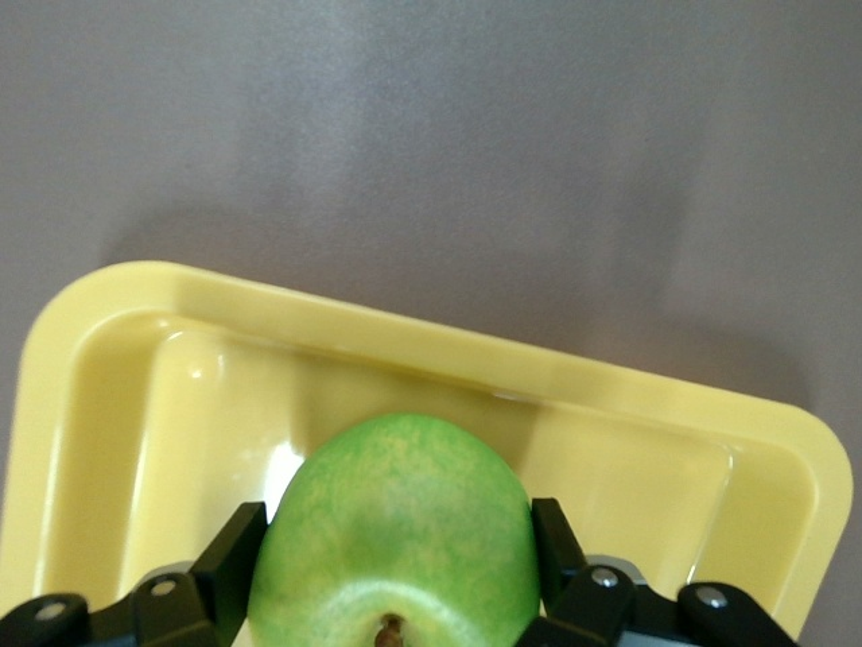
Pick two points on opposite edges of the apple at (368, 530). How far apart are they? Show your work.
Real span ≈ 6.8 cm
Endpoints: (268, 530), (532, 530)
Apparent span = 532 - 268 = 264 px
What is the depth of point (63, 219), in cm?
16.1
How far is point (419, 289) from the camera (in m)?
0.175
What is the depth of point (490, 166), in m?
0.169
